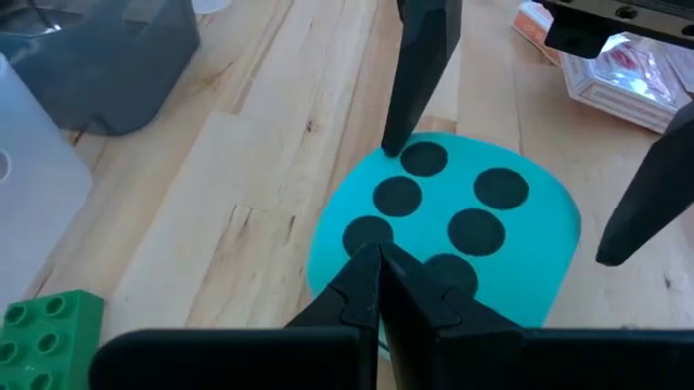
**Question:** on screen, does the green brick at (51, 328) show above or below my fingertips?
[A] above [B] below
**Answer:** B

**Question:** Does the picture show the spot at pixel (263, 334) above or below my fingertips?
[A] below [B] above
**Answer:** A

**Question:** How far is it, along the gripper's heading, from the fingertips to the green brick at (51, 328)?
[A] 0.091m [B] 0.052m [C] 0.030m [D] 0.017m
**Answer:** C

